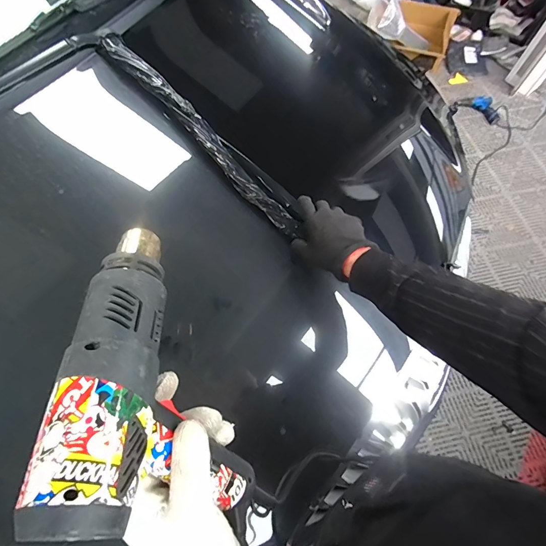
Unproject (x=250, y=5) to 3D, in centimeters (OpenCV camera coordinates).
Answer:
(-9.1, -104.8, 139.3)

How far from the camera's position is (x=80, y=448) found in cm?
20.4

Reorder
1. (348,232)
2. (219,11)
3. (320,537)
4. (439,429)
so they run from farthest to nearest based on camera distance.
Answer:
(219,11) → (439,429) → (348,232) → (320,537)

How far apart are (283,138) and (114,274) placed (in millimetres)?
1537

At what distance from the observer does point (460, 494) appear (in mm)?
353

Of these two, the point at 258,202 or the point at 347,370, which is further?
the point at 347,370

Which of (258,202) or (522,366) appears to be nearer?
(522,366)

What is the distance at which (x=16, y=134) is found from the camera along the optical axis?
0.645m

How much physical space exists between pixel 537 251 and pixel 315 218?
4.663ft

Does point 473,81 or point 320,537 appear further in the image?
point 473,81

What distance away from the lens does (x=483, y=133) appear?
6.206 ft

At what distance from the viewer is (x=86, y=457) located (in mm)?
202

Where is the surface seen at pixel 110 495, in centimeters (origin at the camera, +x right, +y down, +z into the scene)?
(-9.0, 12.3, 19.9)

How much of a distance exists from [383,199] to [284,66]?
0.682m

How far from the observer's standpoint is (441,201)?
1184mm

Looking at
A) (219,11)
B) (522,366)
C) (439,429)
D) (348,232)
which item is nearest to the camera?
(522,366)

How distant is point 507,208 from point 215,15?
5.044 ft

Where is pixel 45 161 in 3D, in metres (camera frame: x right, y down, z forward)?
(-0.409, -0.201, 0.630)

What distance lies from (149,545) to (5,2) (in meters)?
1.757

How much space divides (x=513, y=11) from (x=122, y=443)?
9.124 ft

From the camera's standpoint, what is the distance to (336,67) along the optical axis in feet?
4.366

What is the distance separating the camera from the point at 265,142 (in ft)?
5.572

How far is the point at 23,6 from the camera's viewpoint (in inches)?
50.32
